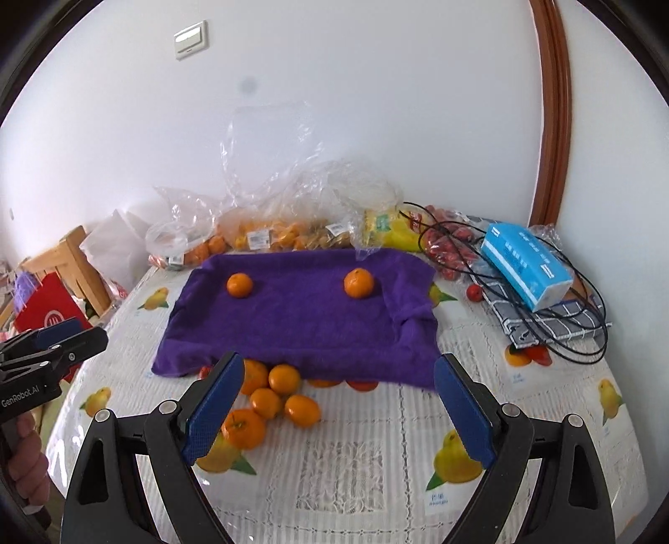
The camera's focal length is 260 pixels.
Of the surface at x=521, y=251 and the surface at x=163, y=180, which one is farther from the camera? Tell me briefly.
Answer:
The surface at x=163, y=180 sits farther back.
Which is nearest the camera out of the surface at x=481, y=105 and the surface at x=202, y=407? Tell me briefly.
Answer:
The surface at x=202, y=407, it seems.
How far into the scene is the surface at x=474, y=152, counting from the camera? Tell me briefly.
Answer:
The depth is 0.448 m.
In this image, is the surface at x=361, y=193 over 0.48 m away from the camera? Answer yes or no.
Answer:
no
